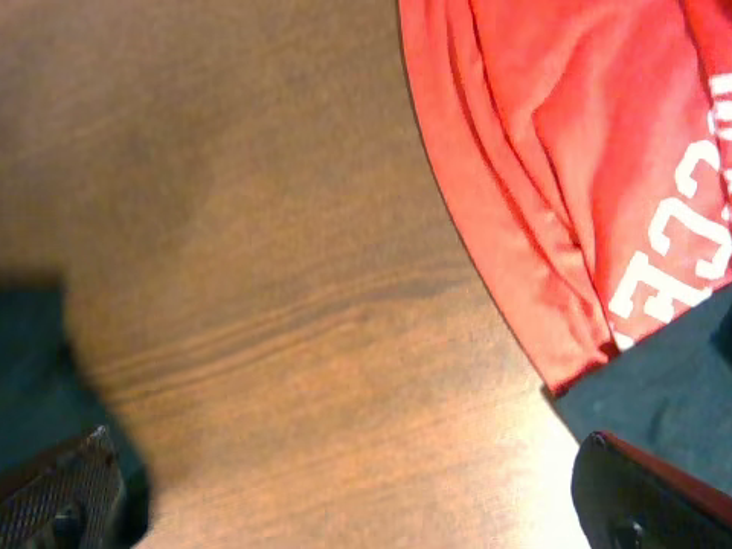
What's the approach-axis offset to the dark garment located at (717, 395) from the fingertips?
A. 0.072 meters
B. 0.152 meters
B

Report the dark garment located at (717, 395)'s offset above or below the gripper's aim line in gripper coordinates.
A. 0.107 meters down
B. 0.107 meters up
A

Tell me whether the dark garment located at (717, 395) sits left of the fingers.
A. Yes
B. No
B

